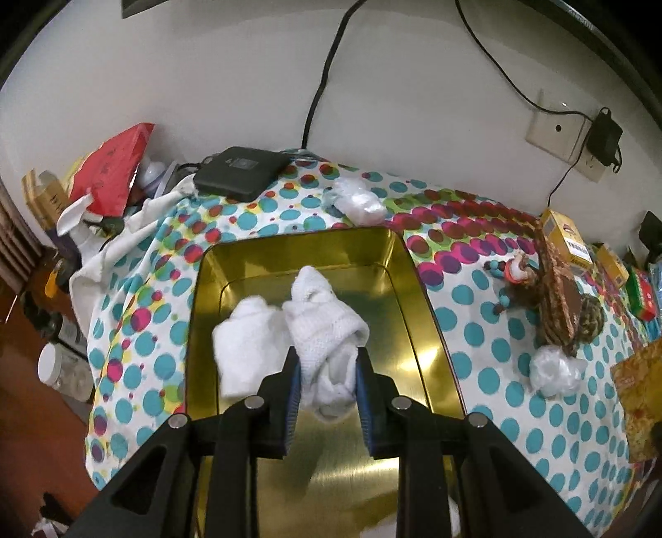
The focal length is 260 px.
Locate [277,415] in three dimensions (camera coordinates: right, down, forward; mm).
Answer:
(-16, 41, 72)

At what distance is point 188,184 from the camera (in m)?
0.289

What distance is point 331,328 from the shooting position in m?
0.110

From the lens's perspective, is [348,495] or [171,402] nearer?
[348,495]

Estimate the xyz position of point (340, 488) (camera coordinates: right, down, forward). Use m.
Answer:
(0.009, 0.135, 0.129)

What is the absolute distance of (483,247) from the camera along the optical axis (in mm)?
253

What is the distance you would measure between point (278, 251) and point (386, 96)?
0.238 metres

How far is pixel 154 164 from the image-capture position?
0.332 metres

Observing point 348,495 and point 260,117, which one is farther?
point 260,117

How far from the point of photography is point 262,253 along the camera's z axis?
0.640ft

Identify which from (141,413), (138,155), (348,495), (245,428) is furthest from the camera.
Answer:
(138,155)

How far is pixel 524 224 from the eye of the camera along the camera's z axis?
0.930ft

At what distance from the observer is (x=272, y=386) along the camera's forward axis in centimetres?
8.6

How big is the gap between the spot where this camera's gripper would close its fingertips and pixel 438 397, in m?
0.084

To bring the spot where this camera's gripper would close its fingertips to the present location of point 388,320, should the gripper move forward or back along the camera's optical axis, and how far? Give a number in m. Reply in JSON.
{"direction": "forward", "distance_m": 0.068}

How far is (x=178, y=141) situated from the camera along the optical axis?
0.337m

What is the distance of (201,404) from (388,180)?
33.1 cm

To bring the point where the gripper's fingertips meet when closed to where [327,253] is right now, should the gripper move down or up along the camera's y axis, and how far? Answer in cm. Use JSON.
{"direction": "up", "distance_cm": 6.1}

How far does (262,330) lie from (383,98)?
0.974 feet

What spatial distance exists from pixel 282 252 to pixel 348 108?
222 mm

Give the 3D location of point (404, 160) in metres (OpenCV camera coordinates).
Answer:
(0.108, -0.173, 0.310)

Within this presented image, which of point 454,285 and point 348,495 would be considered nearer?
point 348,495

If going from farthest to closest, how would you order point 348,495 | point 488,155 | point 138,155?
1. point 138,155
2. point 488,155
3. point 348,495

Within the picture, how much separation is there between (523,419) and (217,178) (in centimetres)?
42.7

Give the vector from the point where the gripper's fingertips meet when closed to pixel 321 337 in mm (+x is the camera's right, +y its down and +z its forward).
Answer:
(-2, -12, -22)

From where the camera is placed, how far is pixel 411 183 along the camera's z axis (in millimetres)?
319

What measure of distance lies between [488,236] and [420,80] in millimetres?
210
